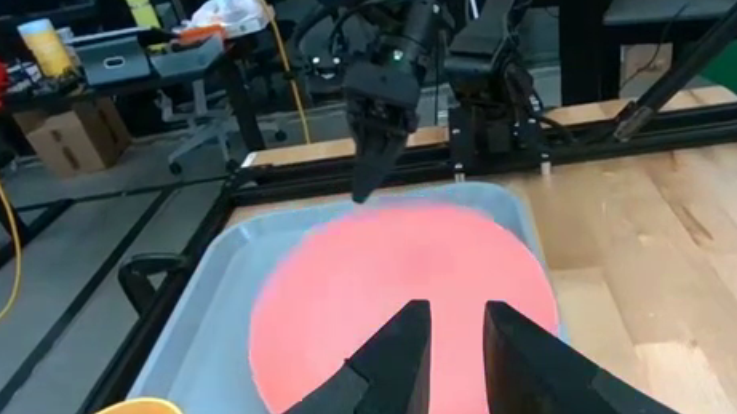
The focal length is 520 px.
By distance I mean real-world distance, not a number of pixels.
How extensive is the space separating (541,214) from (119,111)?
3.562 meters

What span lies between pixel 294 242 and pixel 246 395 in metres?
0.219

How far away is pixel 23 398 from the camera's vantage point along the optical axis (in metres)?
1.730

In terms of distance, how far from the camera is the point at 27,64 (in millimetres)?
2172

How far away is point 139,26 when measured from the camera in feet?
6.592

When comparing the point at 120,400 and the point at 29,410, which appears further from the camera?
the point at 29,410

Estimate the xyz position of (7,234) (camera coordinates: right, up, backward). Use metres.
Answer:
(-1.853, -0.144, -2.792)

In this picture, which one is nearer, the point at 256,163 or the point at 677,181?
the point at 677,181

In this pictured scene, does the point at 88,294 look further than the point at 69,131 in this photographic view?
No

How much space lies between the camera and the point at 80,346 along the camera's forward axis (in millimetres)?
1894

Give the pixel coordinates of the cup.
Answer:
(136, 411)

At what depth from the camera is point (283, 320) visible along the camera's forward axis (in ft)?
1.464

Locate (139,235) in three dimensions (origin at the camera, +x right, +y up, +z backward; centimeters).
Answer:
(-107.0, -13.9, -251.7)

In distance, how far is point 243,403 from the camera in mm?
423

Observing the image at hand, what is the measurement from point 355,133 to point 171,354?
258mm

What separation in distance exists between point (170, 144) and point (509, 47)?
3.271 m

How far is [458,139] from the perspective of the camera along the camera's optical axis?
676mm

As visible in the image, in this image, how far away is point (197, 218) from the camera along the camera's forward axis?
8.371 ft
